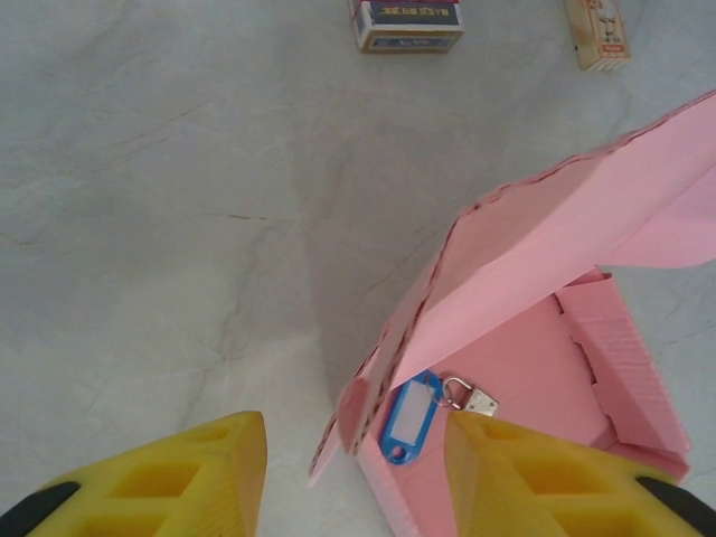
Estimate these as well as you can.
proximity winner the surface at (124,311) vs the surface at (294,25):
The surface at (124,311).
depth to the surface at (324,486):
210 millimeters.
the surface at (463,377) depth from viewpoint:
237 millimeters.
the surface at (66,367) distance from lens:
187 millimeters.
sensor-to-surface at (307,413) distance:
212 millimeters.
direct distance the surface at (66,367)–the surface at (307,413):
108 millimeters.
